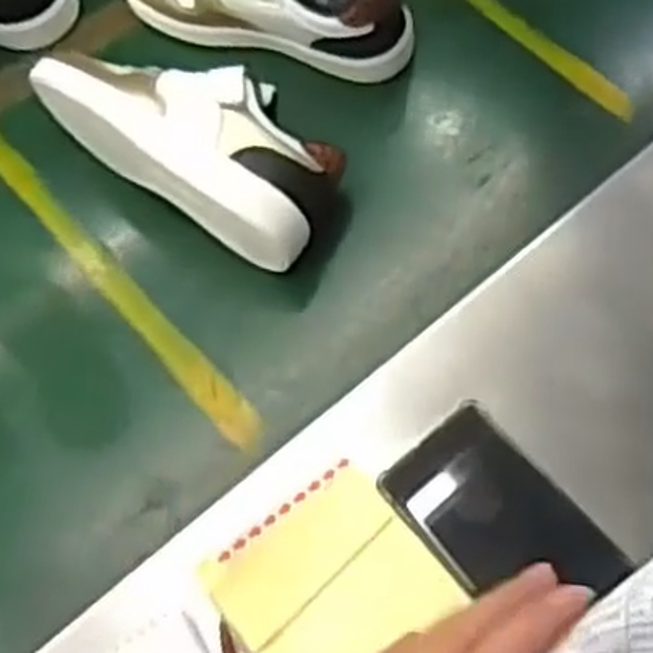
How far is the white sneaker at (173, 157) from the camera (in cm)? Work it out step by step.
Edge pixels: (36, 60), (311, 242)
Physical span parallel to the image plane ≈ 22.5 cm
Span in pixels = √((311 − 36)² + (242 − 60)²) = 330 px
Focal length ≈ 1100 px
Depth = focal length × physical span / span in pixels = 1100 × 22.5 / 330 = 75.0 cm
